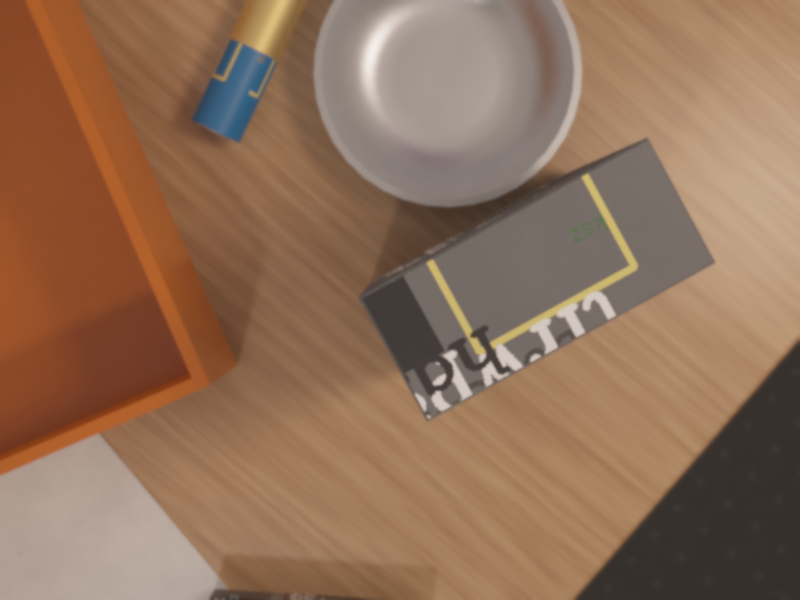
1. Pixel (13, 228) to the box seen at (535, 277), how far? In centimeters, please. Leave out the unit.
25.0
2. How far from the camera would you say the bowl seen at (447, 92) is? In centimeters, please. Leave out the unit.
50.7
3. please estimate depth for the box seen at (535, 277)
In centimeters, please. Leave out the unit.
35.2
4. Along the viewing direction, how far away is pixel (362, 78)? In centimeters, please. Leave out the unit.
50.5
